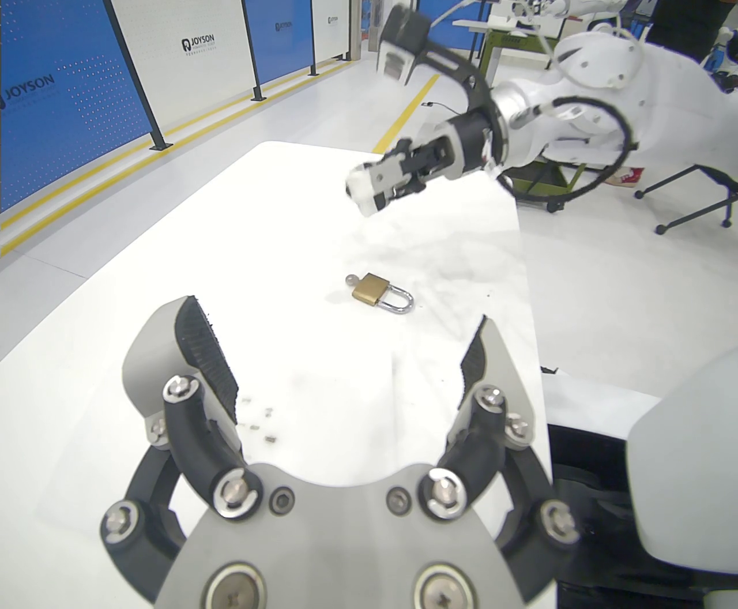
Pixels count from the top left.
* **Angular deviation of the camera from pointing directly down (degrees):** 40
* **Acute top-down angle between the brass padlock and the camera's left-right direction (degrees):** 20
